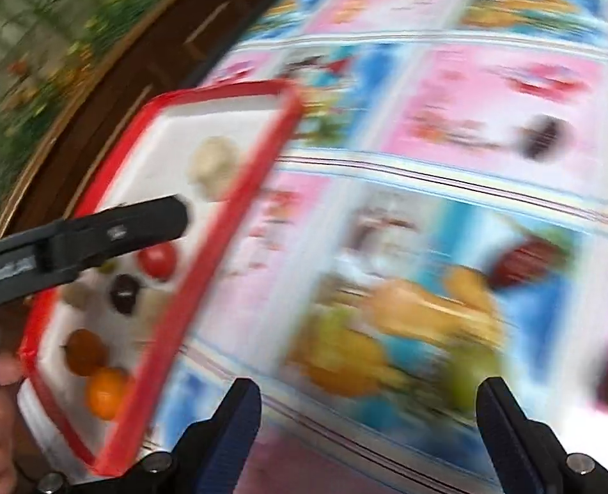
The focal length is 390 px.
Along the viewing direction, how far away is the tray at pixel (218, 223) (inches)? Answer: ~9.2in
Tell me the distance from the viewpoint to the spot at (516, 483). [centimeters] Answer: ~6.5cm
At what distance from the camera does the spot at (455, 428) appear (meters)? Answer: ~0.141m
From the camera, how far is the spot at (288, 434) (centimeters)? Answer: ~17.5cm
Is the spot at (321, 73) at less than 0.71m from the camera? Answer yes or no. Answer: Yes
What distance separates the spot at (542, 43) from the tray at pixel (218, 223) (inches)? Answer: ~10.1in
